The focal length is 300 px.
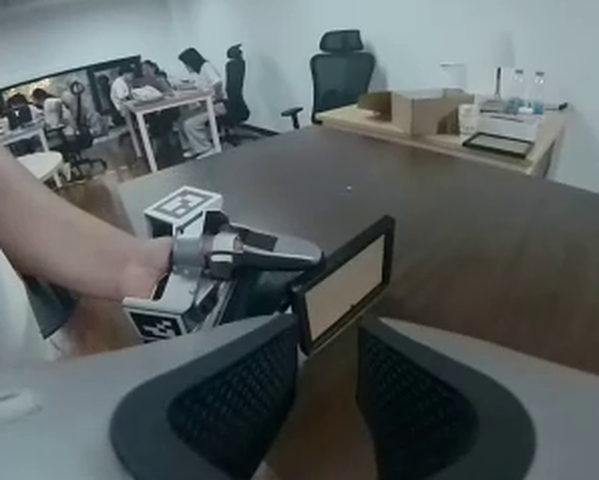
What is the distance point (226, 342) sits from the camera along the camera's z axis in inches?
3.90

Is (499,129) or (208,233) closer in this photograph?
(208,233)

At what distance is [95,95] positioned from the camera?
3575 mm

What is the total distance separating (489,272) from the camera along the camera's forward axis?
40.2 centimetres

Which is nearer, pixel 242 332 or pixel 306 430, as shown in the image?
pixel 242 332

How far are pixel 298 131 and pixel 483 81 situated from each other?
1.111 metres

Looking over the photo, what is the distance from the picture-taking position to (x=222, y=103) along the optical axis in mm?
2607

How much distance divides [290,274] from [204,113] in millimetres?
2672

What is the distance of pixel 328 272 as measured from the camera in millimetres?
293

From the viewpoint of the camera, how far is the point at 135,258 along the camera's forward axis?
10.80 inches

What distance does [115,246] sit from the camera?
10.80 inches

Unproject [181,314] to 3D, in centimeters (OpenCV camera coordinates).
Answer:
(-9.3, 6.0, 24.1)

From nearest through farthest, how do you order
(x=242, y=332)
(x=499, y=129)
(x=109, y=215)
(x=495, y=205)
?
(x=242, y=332), (x=495, y=205), (x=499, y=129), (x=109, y=215)

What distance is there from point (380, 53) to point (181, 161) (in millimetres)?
1993

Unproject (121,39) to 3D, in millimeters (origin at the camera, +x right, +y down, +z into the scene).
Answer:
(-2560, -2641, 3385)

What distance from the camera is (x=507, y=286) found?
374 millimetres

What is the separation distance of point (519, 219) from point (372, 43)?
5.746 feet

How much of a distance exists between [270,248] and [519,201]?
0.536m

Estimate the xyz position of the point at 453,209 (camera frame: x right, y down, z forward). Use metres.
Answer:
(0.294, -0.051, 0.539)

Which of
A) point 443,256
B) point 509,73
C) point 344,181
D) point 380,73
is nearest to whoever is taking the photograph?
point 443,256

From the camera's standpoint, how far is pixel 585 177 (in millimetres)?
1139

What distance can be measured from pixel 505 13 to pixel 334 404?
5.779 feet

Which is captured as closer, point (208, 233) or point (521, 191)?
point (208, 233)
